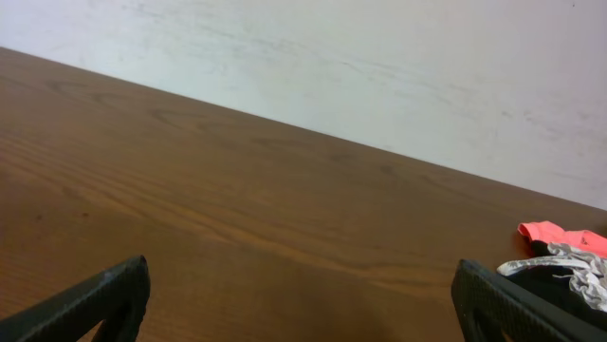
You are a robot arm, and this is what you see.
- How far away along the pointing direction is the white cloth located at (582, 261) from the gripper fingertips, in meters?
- 0.203 m.
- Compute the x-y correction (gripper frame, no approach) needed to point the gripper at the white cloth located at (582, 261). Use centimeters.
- Right: 32.0 cm and down: 16.8 cm.
